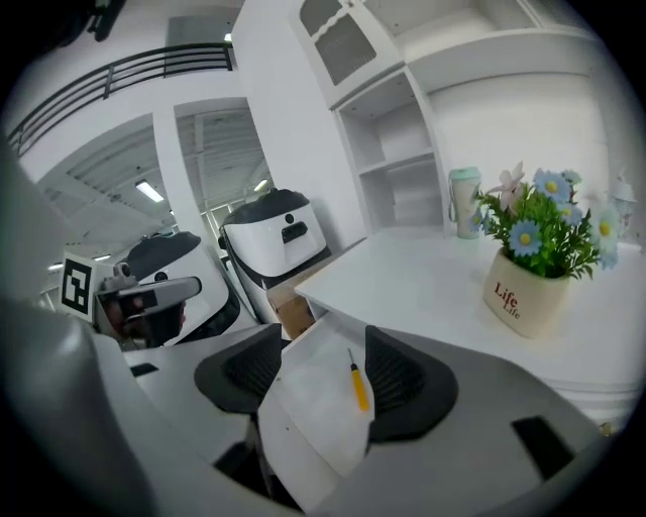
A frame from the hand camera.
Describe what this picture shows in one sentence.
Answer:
A wide-angle view from a gripper shows white furniture with a desk and shelves, a pot of flowers, and a drawer holding a yellow-handled tool.
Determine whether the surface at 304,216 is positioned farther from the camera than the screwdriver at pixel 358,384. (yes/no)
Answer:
yes
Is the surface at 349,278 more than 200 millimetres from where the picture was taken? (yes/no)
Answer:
yes
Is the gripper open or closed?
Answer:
The gripper is open.
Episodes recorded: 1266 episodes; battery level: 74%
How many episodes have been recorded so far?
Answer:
1266 episodes
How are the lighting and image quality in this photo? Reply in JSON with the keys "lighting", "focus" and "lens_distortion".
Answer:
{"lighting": "bright indoor light", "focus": "slightly soft", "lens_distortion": "strong fisheye with dark corners"}
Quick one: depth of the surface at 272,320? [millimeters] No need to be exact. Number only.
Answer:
833
